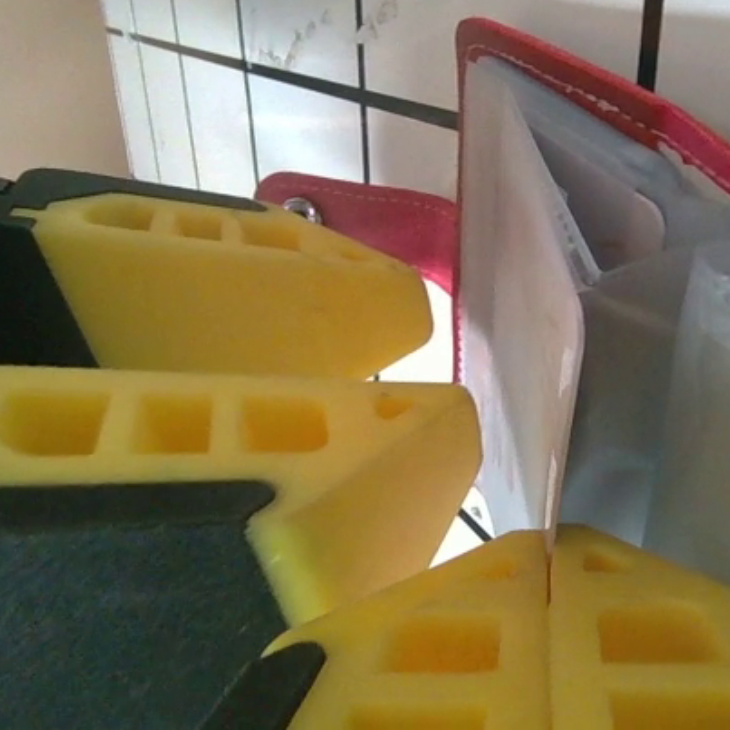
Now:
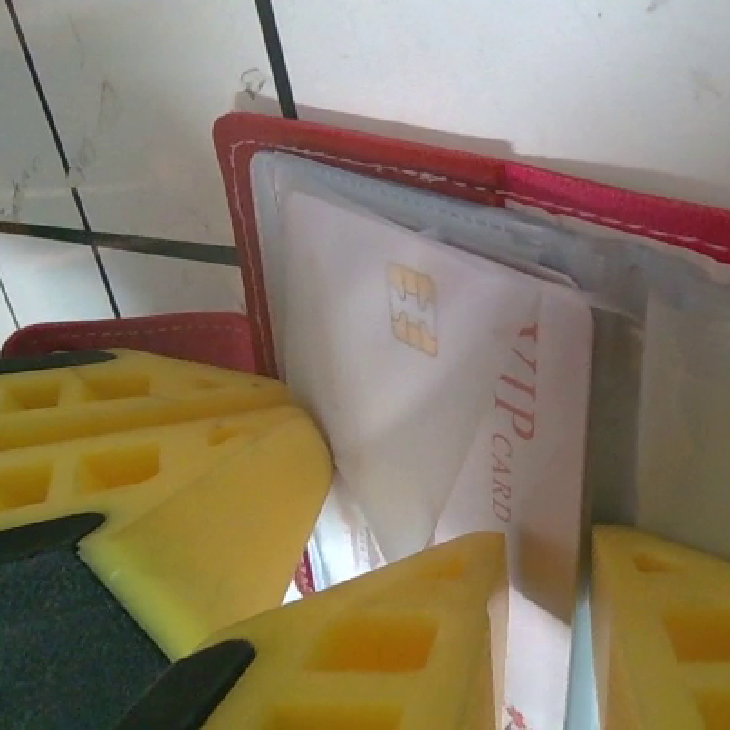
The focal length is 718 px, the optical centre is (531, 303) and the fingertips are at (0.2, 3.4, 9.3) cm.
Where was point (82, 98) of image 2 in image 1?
out of view
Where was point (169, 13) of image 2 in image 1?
out of view
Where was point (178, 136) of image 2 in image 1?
[499, 5]
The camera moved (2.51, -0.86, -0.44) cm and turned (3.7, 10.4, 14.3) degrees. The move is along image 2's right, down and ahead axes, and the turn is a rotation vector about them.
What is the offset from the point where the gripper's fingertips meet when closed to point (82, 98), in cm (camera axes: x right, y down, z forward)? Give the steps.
Same point in image 1: out of view, so can't triangulate
Depth ≈ 15.4 cm
Right of the camera ≈ -9.8 cm
Down from the camera ≈ -4.4 cm
From the fingertips = (right, down, depth) - fingertips = (-9.8, -4.4, 15.4) - (0.2, 3.4, 9.3) = (-10.0, -7.8, 6.1) cm
Between the fingers? no
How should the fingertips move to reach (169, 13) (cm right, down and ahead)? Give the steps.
Same point in image 1: out of view, so can't triangulate
Depth ≈ 12.0 cm
Right of the camera = (x - centre x) * depth / focal length = (169 - 531) * 12.0 / 718 = -6.1 cm
Down from the camera = (y - centre y) * depth / focal length = (13 - 303) * 12.0 / 718 = -4.8 cm
From the fingertips = (right, down, depth) - fingertips = (-6.1, -4.8, 12.0) - (0.2, 3.4, 9.3) = (-6.3, -8.2, 2.7) cm
Between the fingers? no
